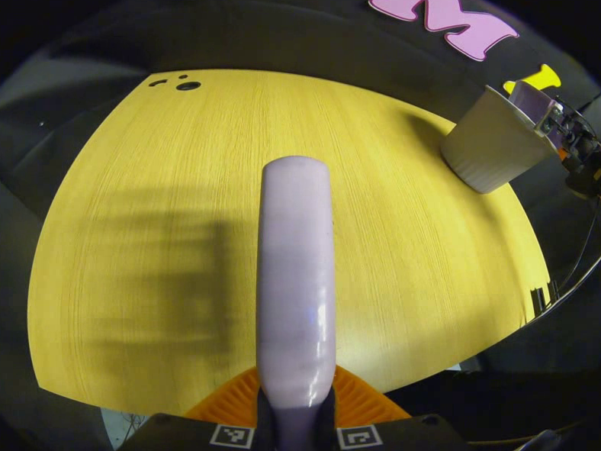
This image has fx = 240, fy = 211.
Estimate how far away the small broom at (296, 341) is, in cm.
11.2
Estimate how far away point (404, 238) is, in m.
0.321
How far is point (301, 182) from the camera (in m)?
0.125
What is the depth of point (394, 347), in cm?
26.0
